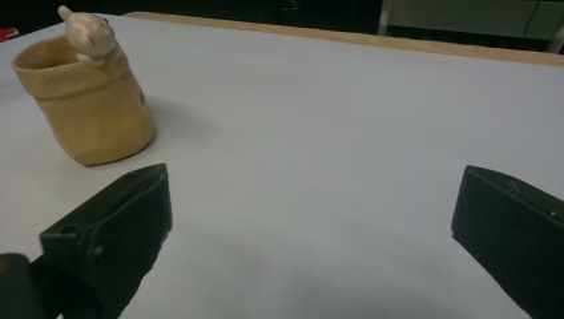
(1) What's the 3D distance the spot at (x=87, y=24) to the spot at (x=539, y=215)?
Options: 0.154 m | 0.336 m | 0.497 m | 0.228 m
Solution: 0.228 m
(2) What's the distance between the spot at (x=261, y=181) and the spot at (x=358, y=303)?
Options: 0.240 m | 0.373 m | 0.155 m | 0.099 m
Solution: 0.099 m
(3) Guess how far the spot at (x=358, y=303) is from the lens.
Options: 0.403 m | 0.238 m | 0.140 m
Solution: 0.140 m
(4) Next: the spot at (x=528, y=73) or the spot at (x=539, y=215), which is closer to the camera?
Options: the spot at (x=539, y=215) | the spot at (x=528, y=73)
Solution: the spot at (x=539, y=215)
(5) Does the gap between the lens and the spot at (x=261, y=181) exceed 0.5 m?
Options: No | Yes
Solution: No
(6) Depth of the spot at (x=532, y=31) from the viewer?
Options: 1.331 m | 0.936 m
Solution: 1.331 m
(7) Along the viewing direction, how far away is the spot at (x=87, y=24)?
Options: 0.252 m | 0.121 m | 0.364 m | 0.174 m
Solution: 0.174 m
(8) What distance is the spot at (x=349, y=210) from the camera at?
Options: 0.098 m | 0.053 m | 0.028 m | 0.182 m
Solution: 0.182 m
